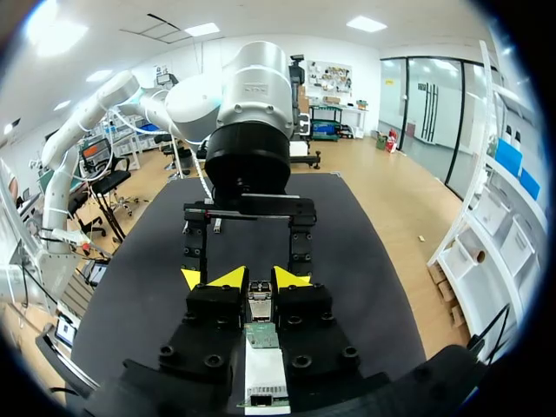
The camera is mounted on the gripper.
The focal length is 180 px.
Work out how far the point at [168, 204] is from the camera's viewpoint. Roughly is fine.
Around 0.5m
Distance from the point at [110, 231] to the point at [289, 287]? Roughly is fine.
Around 2.3m
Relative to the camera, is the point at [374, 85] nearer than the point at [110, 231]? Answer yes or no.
No
